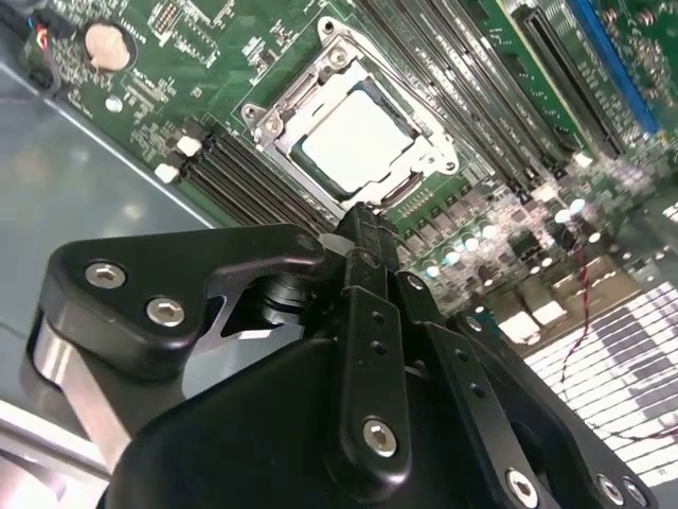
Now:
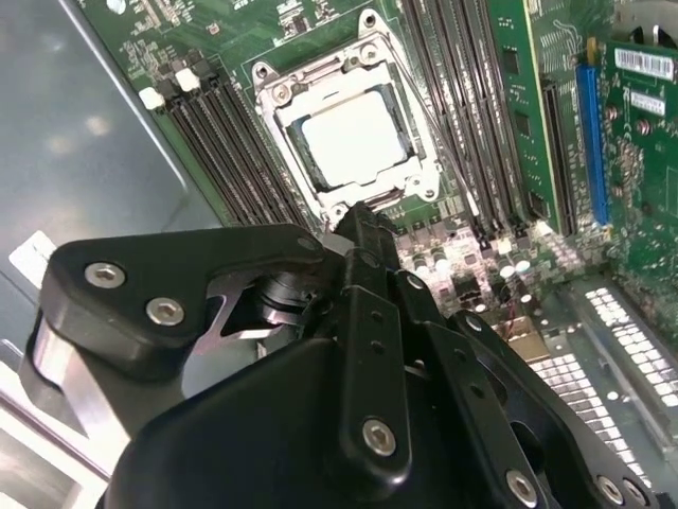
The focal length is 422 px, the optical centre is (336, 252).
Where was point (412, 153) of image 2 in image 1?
[416, 134]
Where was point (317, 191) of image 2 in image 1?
[340, 201]
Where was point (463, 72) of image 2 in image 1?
[437, 37]
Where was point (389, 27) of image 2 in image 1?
[348, 25]
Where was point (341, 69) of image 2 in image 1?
[318, 82]
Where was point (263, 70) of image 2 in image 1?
[251, 111]
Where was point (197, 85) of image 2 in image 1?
[199, 146]
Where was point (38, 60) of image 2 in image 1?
[66, 177]
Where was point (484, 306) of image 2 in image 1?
[551, 259]
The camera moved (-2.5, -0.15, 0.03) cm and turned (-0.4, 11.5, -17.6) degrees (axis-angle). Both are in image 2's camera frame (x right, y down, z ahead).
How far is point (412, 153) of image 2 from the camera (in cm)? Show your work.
Same point in image 1: (416, 134)
Lens distortion: small
Corrected for the turn = (416, 134) rotated by (0.4, -11.5, 17.6) degrees = (363, 150)
Disparity in x = 363 - 412 = -49 px
Pixels from centre = 363 - 336 = 27 px
Depth = (focal length * move right - pixels from centre * move ahead) / disparity = (422 * (-2.5) - 27 * 0.03) / (-49) = (-1055 - 0.81) / (-49) = -1055.81 / (-49) = 21.5 cm
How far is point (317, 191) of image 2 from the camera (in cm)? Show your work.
Same point in image 1: (340, 201)
Lens distortion: small
Corrected for the turn = (340, 201) rotated by (0.4, -11.5, 17.6) degrees = (272, 188)
Disparity in x = 272 - 317 = -45 px
Pixels from centre = 272 - 336 = -64 px
Depth = (focal length * move right - pixels from centre * move ahead) / disparity = (422 * (-2.5) - (-64) * 0.03) / (-45) = (-1055 - (-1.92)) / (-45) = -1053.08 / (-45) = 23.4 cm
